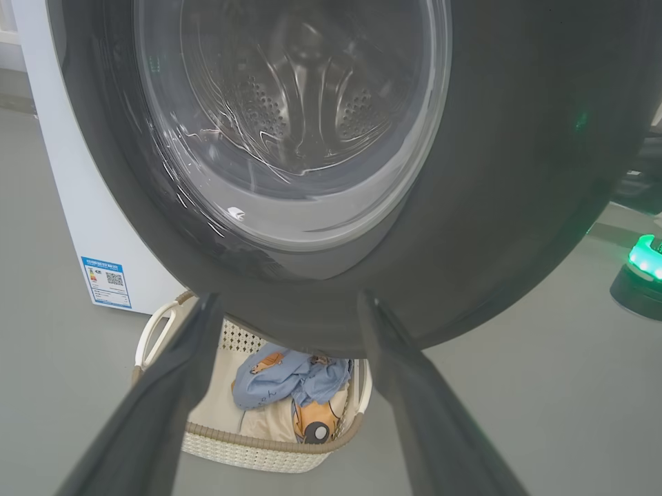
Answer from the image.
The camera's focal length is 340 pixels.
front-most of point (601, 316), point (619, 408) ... point (619, 408)
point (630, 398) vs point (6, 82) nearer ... point (630, 398)
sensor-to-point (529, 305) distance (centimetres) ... 85.1
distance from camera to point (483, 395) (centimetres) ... 63.1
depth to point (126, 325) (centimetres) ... 56.7
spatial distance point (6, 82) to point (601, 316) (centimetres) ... 188.2
